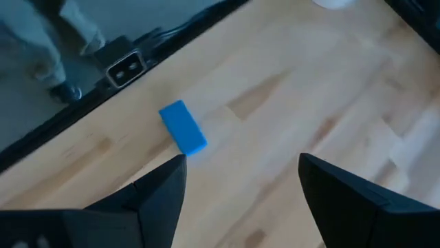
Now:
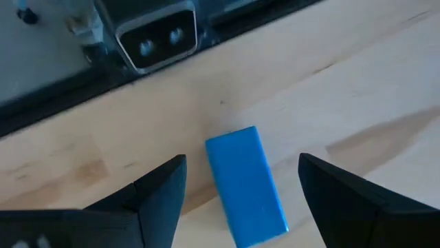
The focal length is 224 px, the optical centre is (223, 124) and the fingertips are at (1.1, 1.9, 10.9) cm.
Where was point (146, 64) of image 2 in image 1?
[122, 83]
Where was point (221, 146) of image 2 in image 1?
[167, 112]
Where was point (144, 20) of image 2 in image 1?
[116, 63]
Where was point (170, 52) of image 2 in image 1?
[133, 74]
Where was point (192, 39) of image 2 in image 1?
[142, 65]
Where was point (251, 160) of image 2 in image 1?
[182, 115]
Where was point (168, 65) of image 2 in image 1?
[132, 80]
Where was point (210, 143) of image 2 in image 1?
[161, 112]
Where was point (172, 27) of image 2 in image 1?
[130, 62]
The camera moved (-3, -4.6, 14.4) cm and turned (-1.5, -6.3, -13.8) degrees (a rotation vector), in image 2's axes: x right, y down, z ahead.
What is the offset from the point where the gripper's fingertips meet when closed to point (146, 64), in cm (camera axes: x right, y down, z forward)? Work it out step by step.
Same point in image 1: (122, 83)
Lens distortion: small
Corrected for the turn = (122, 83) rotated by (1.5, 6.3, 13.8) degrees = (162, 59)
Parallax in x = 162 - 146 = 16 px
Pixels from centre = 162 - 223 = -61 px
Depth = (focal length * move right - pixels from centre * move ahead) / parallax = (224 * (-3) - (-61) * 14.4) / 16 = (-672 - (-878.4)) / 16 = 206.4 / 16 = 12.9 cm
Right of the camera = (x - centre x) * depth / focal length = (146 - 223) * 12.9 / 224 = -4.4 cm
Down from the camera = (y - centre y) * depth / focal length = (64 - 124) * 12.9 / 224 = -3.5 cm
Offset = (right, down, depth) - fingertips = (-4.4, -3.5, 12.9) - (1.1, 1.9, 10.9) = (-5.5, -5.4, 2.0) cm
Between the fingers? no
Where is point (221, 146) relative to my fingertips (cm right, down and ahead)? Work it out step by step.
Same point in image 1: (167, 112)
Lens distortion: small
Corrected for the turn = (167, 112) rotated by (1.5, 6.3, 13.8) degrees = (197, 97)
Parallax in y = 97 - 146 = -49 px
Pixels from centre = 97 - 124 = -27 px
Depth = (focal length * move down - pixels from centre * move ahead) / parallax = (224 * (-4.6) - (-27) * 14.4) / (-49) = (-1030.4 - (-388.8)) / (-49) = -641.6 / (-49) = 13.1 cm
Right of the camera = (x - centre x) * depth / focal length = (221 - 223) * 13.1 / 224 = -0.1 cm
Down from the camera = (y - centre y) * depth / focal length = (146 - 124) * 13.1 / 224 = 1.3 cm
Offset = (right, down, depth) - fingertips = (-0.1, 1.3, 13.1) - (1.1, 1.9, 10.9) = (-1.2, -0.6, 2.2) cm
Between the fingers? no
